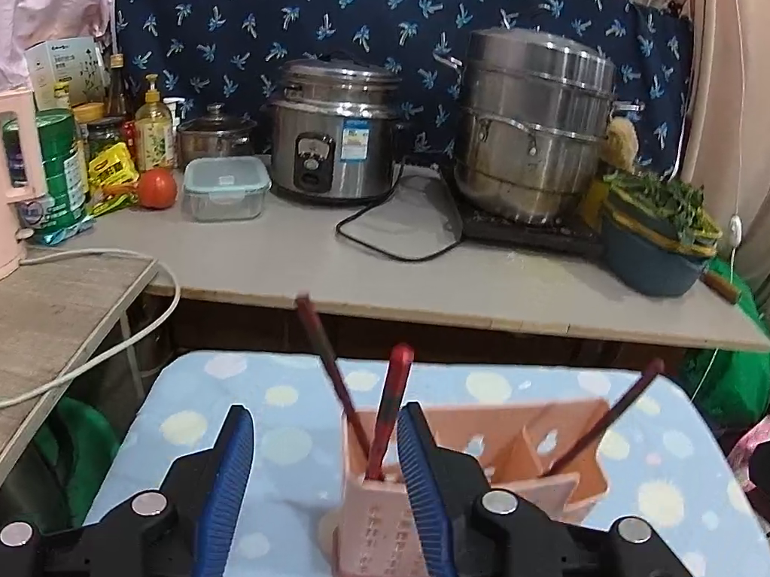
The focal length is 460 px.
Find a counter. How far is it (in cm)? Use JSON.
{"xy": [398, 273], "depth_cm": 65.6}
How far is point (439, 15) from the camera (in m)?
0.874
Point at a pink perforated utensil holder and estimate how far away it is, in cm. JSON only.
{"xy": [383, 529], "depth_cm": 25.0}
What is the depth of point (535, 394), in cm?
49.1
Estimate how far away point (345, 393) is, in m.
0.263
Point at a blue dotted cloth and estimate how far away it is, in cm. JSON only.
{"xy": [661, 469], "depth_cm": 37.8}
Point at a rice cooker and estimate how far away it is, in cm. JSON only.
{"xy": [334, 141], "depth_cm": 77.1}
